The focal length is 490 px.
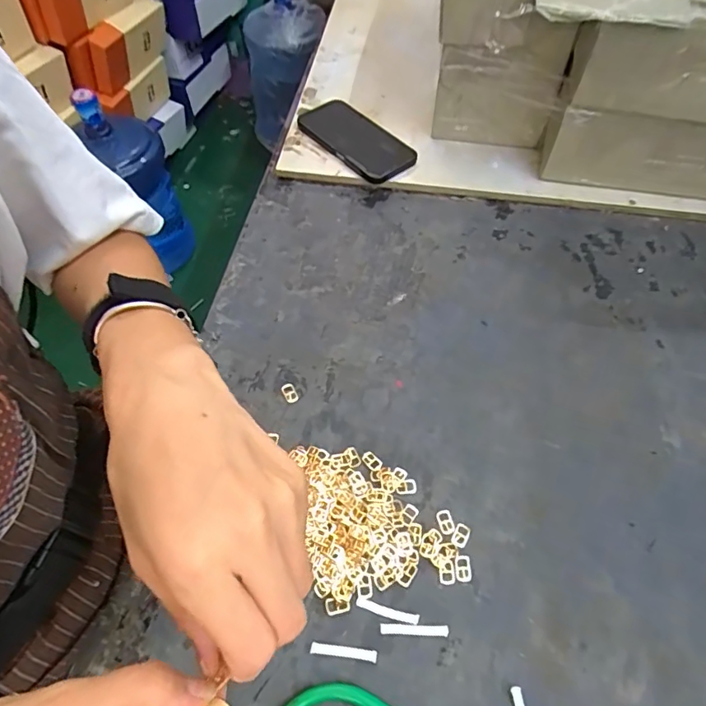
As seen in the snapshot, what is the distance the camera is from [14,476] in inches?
10.08

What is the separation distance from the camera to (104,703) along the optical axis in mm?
175

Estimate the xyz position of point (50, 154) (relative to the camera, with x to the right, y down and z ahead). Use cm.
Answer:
(-16.5, -10.8, 26.9)

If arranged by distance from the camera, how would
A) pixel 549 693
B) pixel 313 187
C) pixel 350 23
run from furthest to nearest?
pixel 350 23, pixel 313 187, pixel 549 693

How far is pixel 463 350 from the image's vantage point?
504 millimetres

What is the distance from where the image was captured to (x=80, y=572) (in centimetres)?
34.2

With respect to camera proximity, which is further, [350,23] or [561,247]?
[350,23]

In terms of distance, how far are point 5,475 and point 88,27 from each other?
56.69 inches

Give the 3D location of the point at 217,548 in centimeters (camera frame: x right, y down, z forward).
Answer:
(-4.8, 6.9, 17.4)

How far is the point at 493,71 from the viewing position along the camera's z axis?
1.892 feet

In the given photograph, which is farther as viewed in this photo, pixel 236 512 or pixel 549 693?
pixel 549 693

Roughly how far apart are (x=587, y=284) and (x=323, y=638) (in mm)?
441

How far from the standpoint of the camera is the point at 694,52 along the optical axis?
462 millimetres

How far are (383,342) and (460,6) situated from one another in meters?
0.37

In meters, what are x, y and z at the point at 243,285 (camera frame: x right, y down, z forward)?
(-0.121, -0.074, 0.546)

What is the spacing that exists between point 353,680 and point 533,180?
56.7cm

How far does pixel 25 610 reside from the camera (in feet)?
1.02

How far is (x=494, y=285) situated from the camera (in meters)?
0.56

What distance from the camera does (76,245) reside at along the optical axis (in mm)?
299

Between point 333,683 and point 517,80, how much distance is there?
625 mm

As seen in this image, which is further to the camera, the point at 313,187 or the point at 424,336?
the point at 313,187

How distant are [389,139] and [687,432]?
0.48m

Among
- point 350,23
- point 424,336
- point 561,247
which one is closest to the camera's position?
point 424,336
